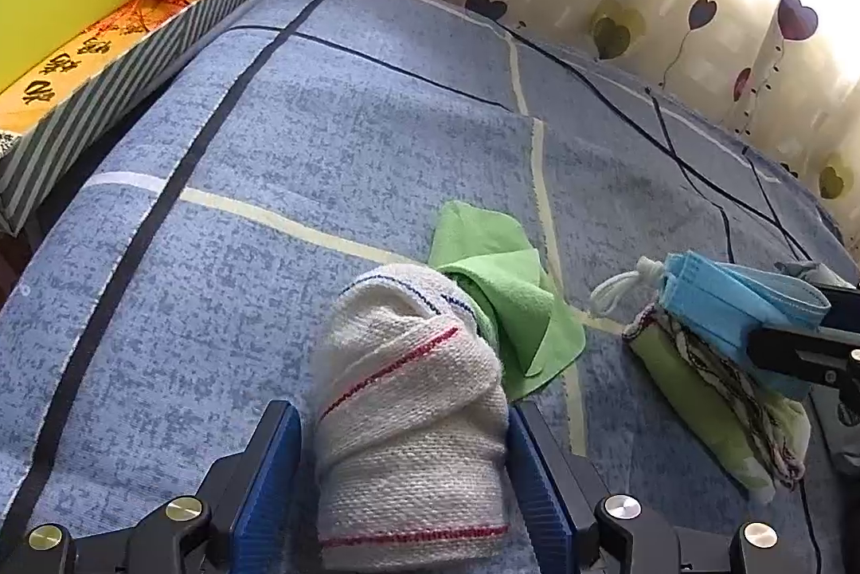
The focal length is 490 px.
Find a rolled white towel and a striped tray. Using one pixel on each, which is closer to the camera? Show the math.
Rolled white towel: pixel (411, 432), depth ≈ 9.4 cm
Striped tray: pixel (27, 161), depth ≈ 13.2 cm
Comparison: 9.4 < 13.2
Closer to the camera: rolled white towel
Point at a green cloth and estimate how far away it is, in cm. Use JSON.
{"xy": [505, 296], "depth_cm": 14.4}
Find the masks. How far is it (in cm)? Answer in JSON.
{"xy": [744, 304], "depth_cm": 15.3}
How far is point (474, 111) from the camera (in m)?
0.271
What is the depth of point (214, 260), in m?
0.154
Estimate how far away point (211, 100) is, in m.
0.202
